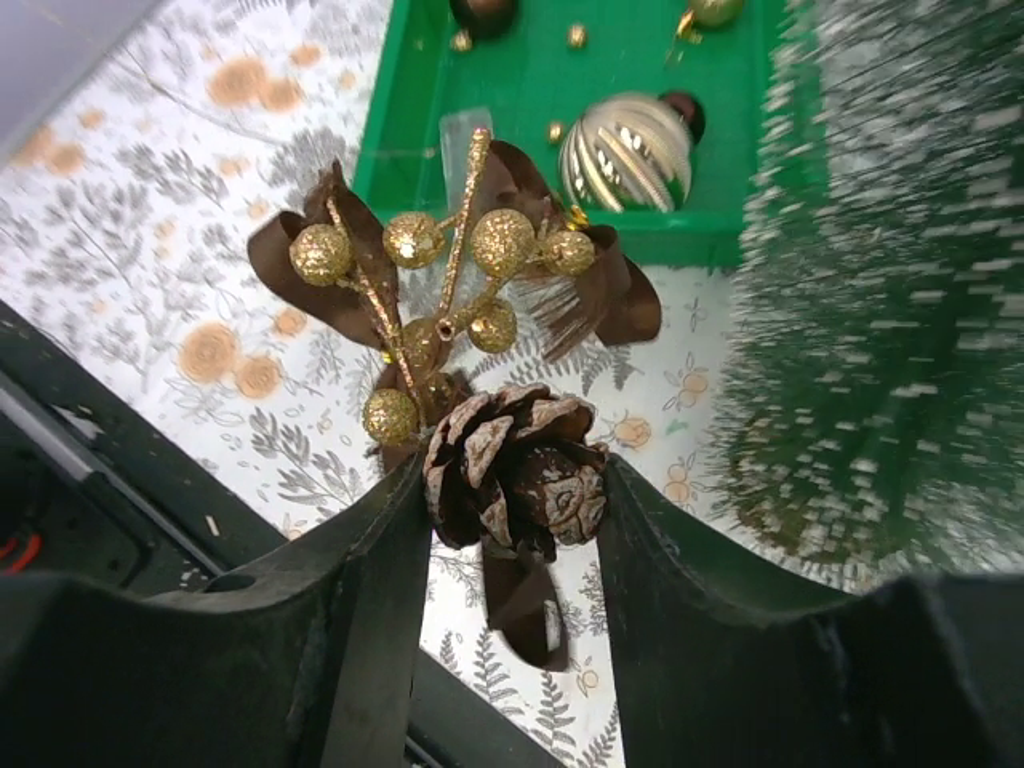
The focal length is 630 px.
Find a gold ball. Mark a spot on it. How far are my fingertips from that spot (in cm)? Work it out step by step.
Where the fingertips would meet: at (510, 472), depth ~ 14.9 cm
Gold ball: at (322, 248), depth ~ 14.2 cm
Ahead = object depth - fingertip depth = 14.2 - 14.9 = -0.7 cm
Right of the fingertips ~ -4.3 cm
Down from the fingertips ~ -5.2 cm
Total distance = sqrt(ahead**2 + right**2 + down**2) = sqrt((-0.7)**2 + (-4.3)**2 + (-5.2)**2) = 6.8 cm
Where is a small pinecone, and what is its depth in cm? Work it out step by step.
Location: (509, 471)
Edges: (424, 473), (600, 473)
Span in the image = 600 - 424 = 176 px
Physical span ~ 3.4 cm
Depth = focal length * physical span / span in the image = 630 * 3.4 / 176 = 12.2 cm
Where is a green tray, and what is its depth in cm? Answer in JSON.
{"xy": [524, 76], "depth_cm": 42.6}
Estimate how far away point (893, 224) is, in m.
0.11
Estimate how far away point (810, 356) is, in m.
0.15
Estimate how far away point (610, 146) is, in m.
0.32
